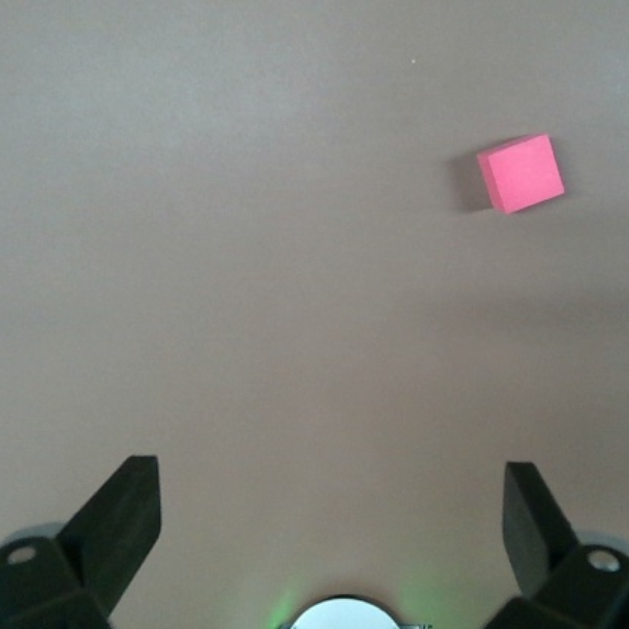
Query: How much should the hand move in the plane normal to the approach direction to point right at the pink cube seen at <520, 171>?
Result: Right: 153 mm, up: 123 mm
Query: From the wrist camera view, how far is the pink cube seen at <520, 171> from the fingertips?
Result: About 445 mm
